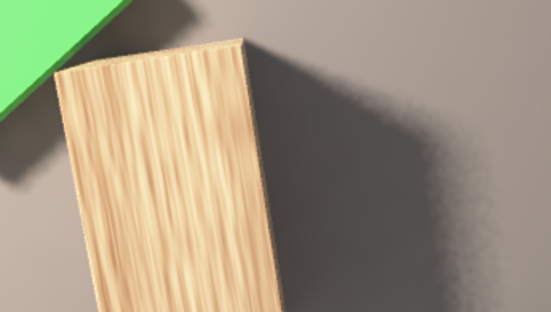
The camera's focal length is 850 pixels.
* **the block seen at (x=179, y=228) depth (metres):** 0.261
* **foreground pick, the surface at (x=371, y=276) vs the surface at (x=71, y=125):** surface at (x=71, y=125)
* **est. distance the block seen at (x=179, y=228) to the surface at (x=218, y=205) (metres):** 0.014
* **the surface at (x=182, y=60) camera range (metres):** 0.253
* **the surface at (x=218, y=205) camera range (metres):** 0.261
